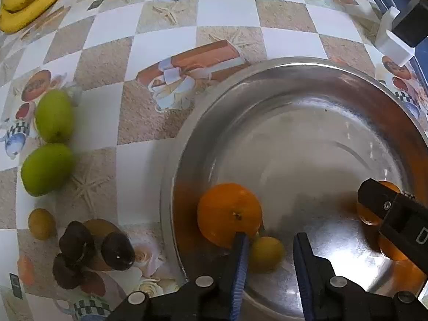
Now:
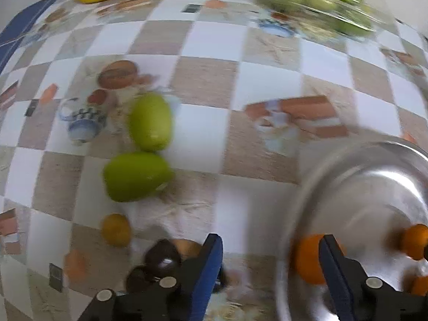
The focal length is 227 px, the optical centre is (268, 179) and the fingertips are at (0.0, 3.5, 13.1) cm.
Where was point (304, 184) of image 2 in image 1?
[183, 130]
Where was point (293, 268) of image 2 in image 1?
[193, 229]
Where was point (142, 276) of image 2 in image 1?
[64, 264]
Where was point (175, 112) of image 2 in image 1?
[77, 101]
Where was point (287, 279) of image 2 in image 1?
[175, 238]
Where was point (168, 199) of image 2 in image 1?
[77, 183]
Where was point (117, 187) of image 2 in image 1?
[32, 183]
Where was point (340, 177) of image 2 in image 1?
[242, 115]
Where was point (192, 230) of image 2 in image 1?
[100, 208]
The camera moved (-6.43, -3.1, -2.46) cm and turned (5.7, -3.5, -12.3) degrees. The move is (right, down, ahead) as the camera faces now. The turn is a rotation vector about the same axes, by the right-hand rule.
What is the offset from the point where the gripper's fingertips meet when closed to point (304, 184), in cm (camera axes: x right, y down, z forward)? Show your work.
In image 1: (183, 130)
Lens distortion: small
Without the rotation = (183, 130) rotated by (-5.7, 3.5, 12.3) degrees = (209, 139)
Shift in x = 209 − 304 = -95 px
Pixels from centre = 209 − 268 = -59 px
Depth = (focal length × move right − pixels from centre × move ahead) ÷ shift = (227 × (-6.43) − (-59) × (-2.46)) ÷ (-95) = (-1459.61 − 145.14) ÷ (-95) = -1604.75 ÷ (-95) = 16.9 cm
Right of the camera = (x − centre x) × depth ÷ focal length = (304 − 268) × 16.9 ÷ 227 = 2.7 cm
Down from the camera = (y − centre y) × depth ÷ focal length = (184 − 179) × 16.9 ÷ 227 = 0.4 cm
From the fingertips = (right, down, depth) − fingertips = (2.7, 0.4, 16.9) − (0.0, 3.5, 13.1) = (2.7, -3.1, 3.8) cm
Between the fingers? no
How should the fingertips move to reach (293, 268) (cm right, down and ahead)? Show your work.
In image 1: (193, 229)
Lens distortion: small
Without the rotation = (193, 229) rotated by (-5.7, 3.5, 12.3) degrees = (195, 236)
Shift in x = 195 − 293 = -98 px
Pixels from centre = 195 − 268 = -73 px
Depth = (focal length × move right − pixels from centre × move ahead) ÷ shift = (227 × (-6.43) − (-73) × (-2.46)) ÷ (-98) = (-1459.61 − 179.58) ÷ (-98) = -1639.19 ÷ (-98) = 16.7 cm
Right of the camera ≈ 1.9 cm
Down from the camera ≈ 7.0 cm
From the fingertips = (right, down, depth) − fingertips = (1.9, 7.0, 16.7) − (0.0, 3.5, 13.1) = (1.9, 3.5, 3.6) cm
Between the fingers? no
